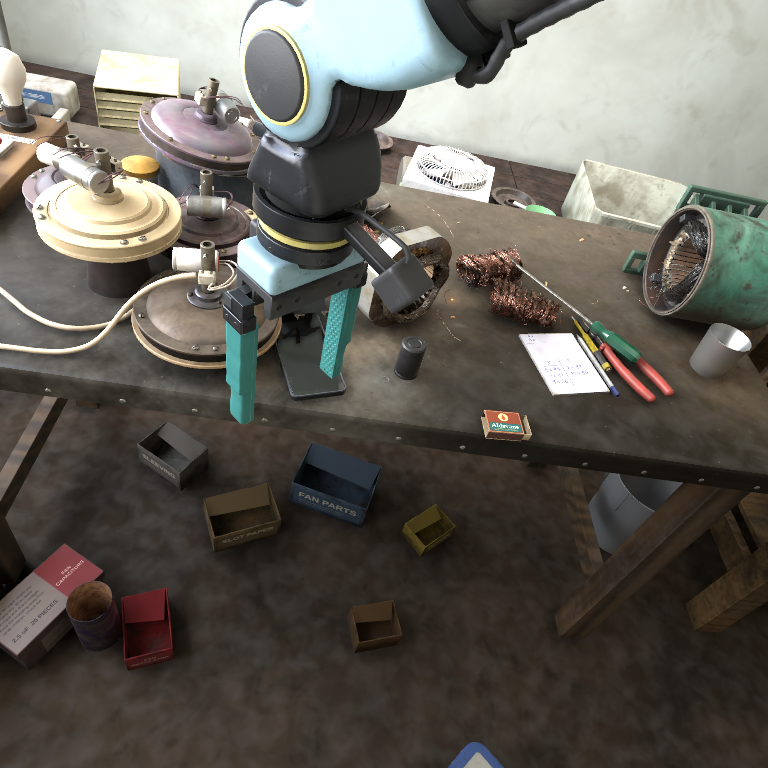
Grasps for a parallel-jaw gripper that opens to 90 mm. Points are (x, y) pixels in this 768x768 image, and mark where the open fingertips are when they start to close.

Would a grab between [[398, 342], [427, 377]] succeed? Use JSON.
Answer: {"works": true}

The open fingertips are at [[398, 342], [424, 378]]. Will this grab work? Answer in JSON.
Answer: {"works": true}

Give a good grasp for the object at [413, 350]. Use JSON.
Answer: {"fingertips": [[390, 354], [428, 366]]}

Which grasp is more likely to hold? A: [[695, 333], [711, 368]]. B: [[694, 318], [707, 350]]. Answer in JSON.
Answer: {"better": "A", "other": "finger_hits_object"}

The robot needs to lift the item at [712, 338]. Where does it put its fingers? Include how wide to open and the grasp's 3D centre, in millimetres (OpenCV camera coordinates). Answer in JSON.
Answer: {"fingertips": [[693, 345], [734, 370]], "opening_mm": 72, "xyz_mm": [534, -42, 948]}

